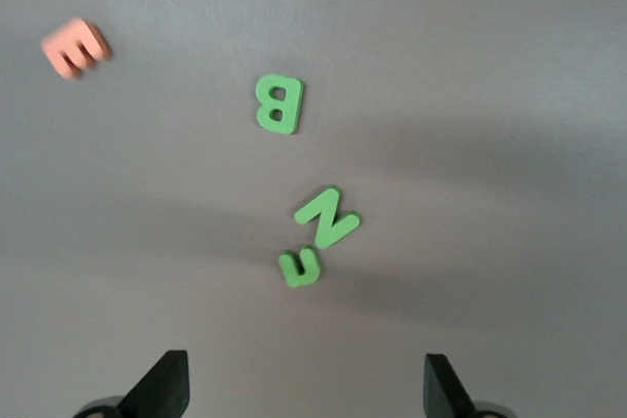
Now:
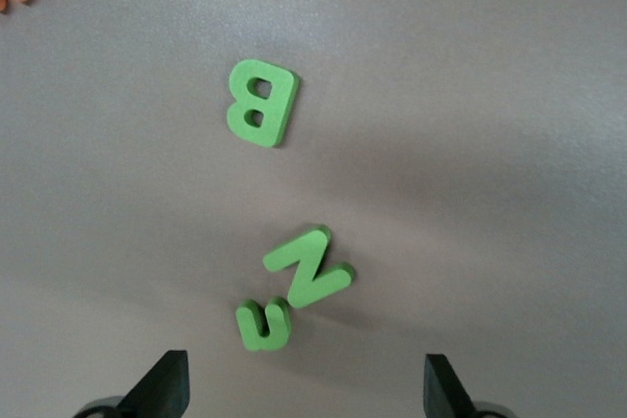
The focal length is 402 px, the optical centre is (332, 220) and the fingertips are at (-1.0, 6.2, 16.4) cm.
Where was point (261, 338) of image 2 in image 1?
[299, 276]
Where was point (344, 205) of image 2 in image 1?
[347, 169]
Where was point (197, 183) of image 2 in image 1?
[239, 168]
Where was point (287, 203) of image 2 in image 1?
[306, 173]
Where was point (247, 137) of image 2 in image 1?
[272, 128]
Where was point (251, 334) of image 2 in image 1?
[292, 274]
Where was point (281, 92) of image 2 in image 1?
[293, 94]
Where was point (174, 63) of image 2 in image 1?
[214, 85]
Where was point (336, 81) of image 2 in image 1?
[330, 81]
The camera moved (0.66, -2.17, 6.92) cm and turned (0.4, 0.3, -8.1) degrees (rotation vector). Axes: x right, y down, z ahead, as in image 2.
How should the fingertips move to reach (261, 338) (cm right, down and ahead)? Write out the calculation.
In image 1: (299, 276)
Lens distortion: small
Without the rotation = (299, 276) rotated by (-0.4, -0.3, 8.1) degrees = (289, 274)
Shift in y = 274 - 338 = -64 px
Pixels from centre = 274 - 220 = 54 px
Depth = (focal length * move down - pixels from centre * move ahead) / shift = (402 * (-2.17) - 54 * 6.92) / (-64) = (-872.34 - 373.68) / (-64) = -1246.02 / (-64) = 19.5 cm
Right of the camera = (x - centre x) * depth / focal length = (261 - 332) * 19.5 / 402 = -3.4 cm
Down from the camera = (y - centre y) * depth / focal length = (338 - 220) * 19.5 / 402 = 5.7 cm
From the fingertips = (right, down, depth) - fingertips = (-3.4, 5.7, 19.5) - (-1.0, 6.2, 16.4) = (-2.4, -0.5, 3.1) cm
Would the fingertips close on that exact spot? no
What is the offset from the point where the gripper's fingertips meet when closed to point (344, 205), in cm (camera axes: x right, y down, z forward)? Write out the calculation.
In image 1: (347, 169)
Lens distortion: small
Without the rotation = (347, 169) rotated by (-0.4, -0.3, 8.1) degrees = (352, 174)
Shift in y = 174 - 205 = -31 px
Pixels from centre = 174 - 220 = -46 px
Depth = (focal length * move down - pixels from centre * move ahead) / shift = (402 * (-2.17) - (-46) * 6.92) / (-31) = (-872.34 - (-318.32)) / (-31) = -554.02 / (-31) = 17.9 cm
Right of the camera = (x - centre x) * depth / focal length = (344 - 332) * 17.9 / 402 = 0.5 cm
Down from the camera = (y - centre y) * depth / focal length = (205 - 220) * 17.9 / 402 = -0.7 cm
From the fingertips = (right, down, depth) - fingertips = (0.5, -0.7, 17.9) - (-1.0, 6.2, 16.4) = (1.5, -6.9, 1.5) cm
Would the fingertips close on that exact spot? no
